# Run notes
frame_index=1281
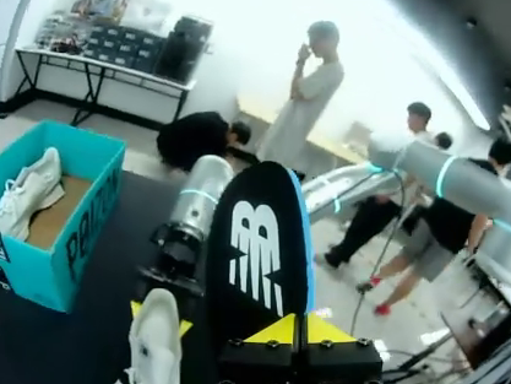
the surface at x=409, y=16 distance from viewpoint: 2.2 m.
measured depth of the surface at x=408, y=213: 3.5 m.
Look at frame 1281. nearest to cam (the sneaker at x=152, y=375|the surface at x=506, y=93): The sneaker at x=152, y=375.
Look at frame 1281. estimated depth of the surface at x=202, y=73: 2.6 m.
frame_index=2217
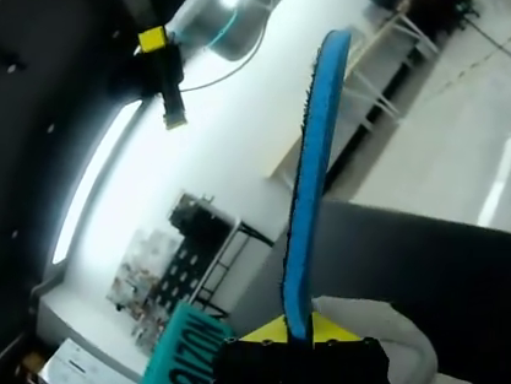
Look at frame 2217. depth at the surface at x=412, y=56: 3.0 m.
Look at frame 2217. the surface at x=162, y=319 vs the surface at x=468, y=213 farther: The surface at x=162, y=319.
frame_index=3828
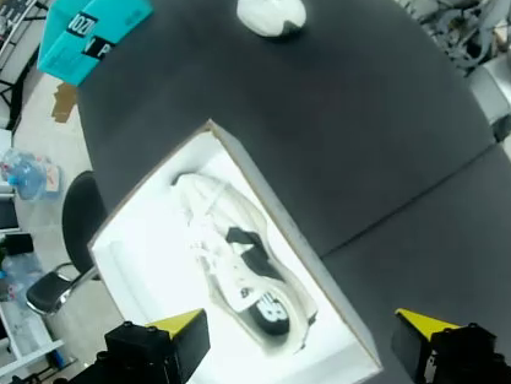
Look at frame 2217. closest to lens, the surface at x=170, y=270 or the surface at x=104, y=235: The surface at x=170, y=270.
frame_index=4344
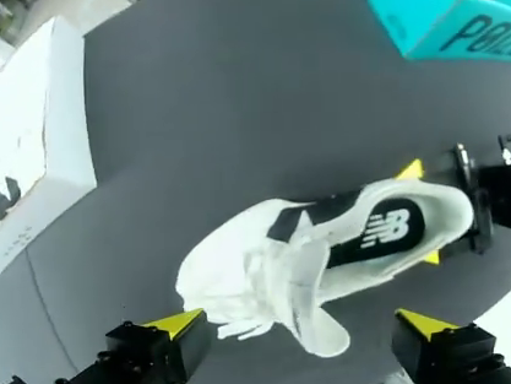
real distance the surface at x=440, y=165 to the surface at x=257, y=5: 0.3 m.
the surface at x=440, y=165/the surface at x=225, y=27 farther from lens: The surface at x=225, y=27.
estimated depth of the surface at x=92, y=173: 0.3 m.
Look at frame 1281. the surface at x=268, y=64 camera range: 2.7 m.
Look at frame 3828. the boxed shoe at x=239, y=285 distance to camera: 0.3 m.
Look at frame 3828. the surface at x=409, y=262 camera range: 0.3 m.
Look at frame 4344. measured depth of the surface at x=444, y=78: 0.3 m.
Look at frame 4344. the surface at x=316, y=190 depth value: 0.3 m.
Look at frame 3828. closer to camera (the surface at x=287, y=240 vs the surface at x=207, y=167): The surface at x=287, y=240.
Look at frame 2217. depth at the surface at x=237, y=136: 2.9 m.
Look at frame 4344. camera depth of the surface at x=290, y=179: 0.3 m.
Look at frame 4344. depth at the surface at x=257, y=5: 0.3 m.
